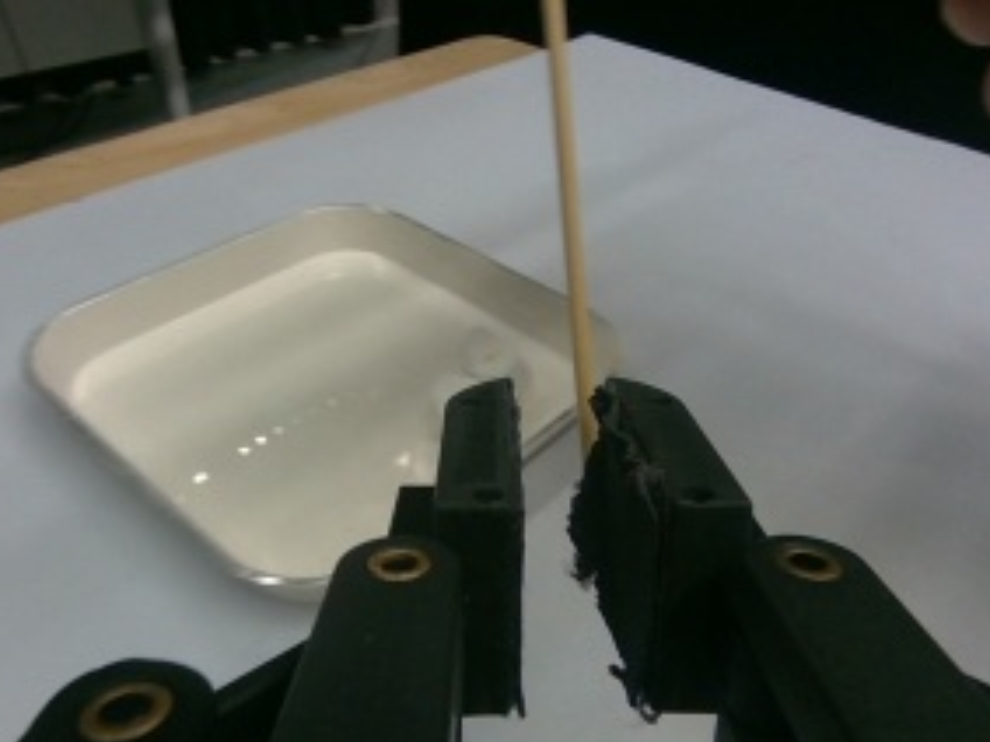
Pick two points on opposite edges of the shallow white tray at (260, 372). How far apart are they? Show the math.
True size ≈ 14.5 cm
Edge pixels: (145, 482), (485, 260)
Size in the image = sqrt((485 - 145)^2 + (482 - 260)^2) = 406 px
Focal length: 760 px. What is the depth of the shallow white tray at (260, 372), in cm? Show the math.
Distance from the camera = focal length * true size / size in the image = 760 * 14.5 / 406 = 27.1 cm
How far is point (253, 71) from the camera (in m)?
2.097
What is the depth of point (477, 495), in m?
0.078
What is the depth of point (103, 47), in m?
1.531
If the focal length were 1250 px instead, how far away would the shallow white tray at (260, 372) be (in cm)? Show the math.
Distance from the camera = focal length * true size / size in the image = 1250 * 14.5 / 406 = 44.6 cm
